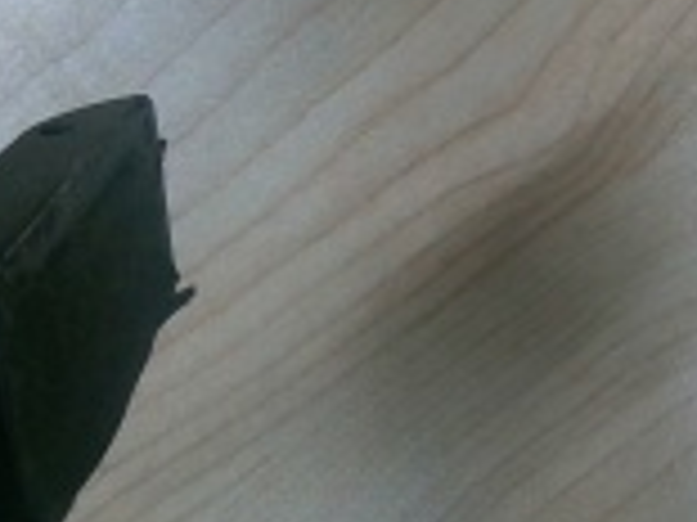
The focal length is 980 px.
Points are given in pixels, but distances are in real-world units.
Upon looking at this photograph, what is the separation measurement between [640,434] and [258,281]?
6.2 cm

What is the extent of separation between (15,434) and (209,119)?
81 mm

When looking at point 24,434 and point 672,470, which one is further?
point 672,470

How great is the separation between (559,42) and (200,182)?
5.8 centimetres

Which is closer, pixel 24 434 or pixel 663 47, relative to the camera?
pixel 24 434

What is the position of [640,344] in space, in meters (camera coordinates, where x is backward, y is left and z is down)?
(-0.143, -0.044, 0.012)

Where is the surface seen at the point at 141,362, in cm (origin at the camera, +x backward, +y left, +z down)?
(-10.2, 2.0, 1.0)

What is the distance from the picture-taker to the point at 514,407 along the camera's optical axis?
14.7 cm

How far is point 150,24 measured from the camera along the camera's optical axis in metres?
0.150

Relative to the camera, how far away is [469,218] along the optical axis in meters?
0.145

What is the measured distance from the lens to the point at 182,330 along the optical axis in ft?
0.502

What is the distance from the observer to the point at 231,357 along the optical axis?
15.2cm

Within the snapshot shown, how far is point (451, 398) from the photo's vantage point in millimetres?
148

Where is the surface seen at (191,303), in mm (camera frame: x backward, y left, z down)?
(-153, 23, 6)

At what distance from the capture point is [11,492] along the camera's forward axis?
7.8cm

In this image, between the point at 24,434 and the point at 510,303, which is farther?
the point at 510,303

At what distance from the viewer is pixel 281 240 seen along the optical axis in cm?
15.0

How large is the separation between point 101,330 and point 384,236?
2.46 inches

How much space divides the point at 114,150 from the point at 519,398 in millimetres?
76

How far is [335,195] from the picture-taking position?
0.486ft

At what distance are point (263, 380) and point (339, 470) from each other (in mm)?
18
